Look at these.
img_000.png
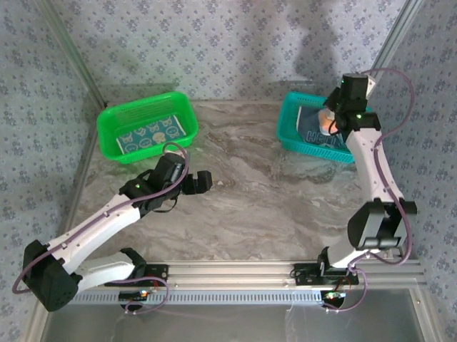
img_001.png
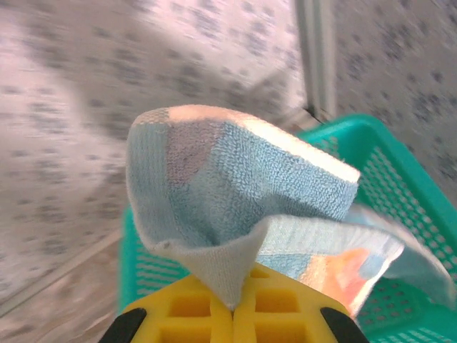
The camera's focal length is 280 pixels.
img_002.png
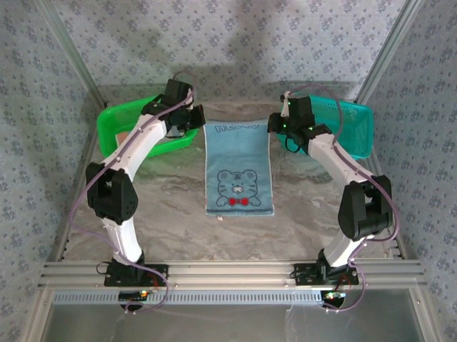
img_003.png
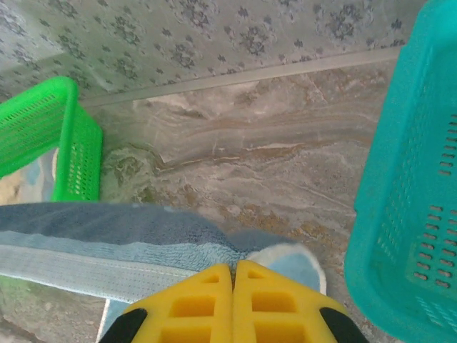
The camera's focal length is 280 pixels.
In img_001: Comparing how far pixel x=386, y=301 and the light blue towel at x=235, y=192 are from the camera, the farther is pixel x=386, y=301.
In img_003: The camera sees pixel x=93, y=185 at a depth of 41 cm.
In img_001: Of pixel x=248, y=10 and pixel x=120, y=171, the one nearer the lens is pixel x=248, y=10.
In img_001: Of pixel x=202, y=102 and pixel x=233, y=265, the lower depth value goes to pixel x=233, y=265.
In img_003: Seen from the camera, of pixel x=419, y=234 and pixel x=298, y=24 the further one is pixel x=298, y=24.
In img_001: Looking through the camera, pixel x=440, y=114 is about 32 cm away.
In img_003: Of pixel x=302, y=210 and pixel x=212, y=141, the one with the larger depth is pixel x=212, y=141.
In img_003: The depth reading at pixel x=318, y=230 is 28 cm.
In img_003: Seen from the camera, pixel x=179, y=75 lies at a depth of 47 cm.
